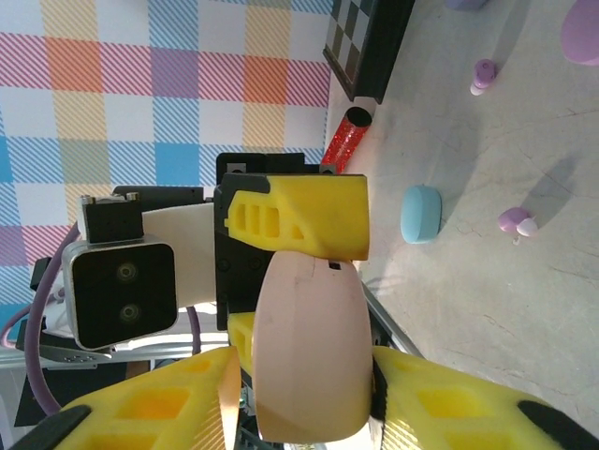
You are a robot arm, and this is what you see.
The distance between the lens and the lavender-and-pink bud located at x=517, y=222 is 0.258 m.
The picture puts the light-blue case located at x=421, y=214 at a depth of 0.357 m.
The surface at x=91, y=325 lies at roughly 0.146 m from the camera.
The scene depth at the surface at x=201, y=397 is 0.066 m.
